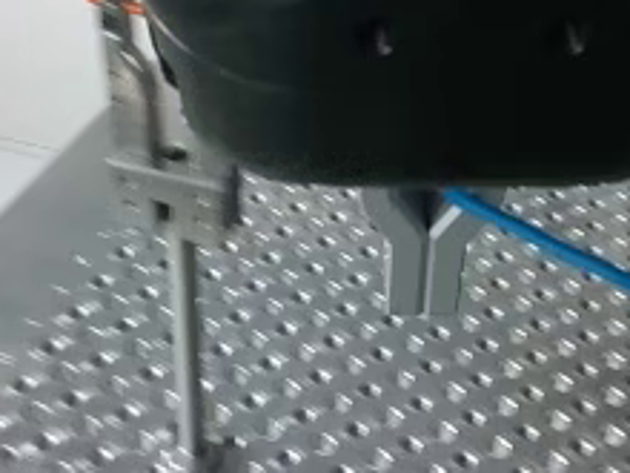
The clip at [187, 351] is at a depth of 267 mm.
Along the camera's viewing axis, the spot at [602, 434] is 328 mm out.
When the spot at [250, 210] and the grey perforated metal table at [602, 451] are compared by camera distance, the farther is the spot at [250, 210].
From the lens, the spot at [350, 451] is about 311 mm away.
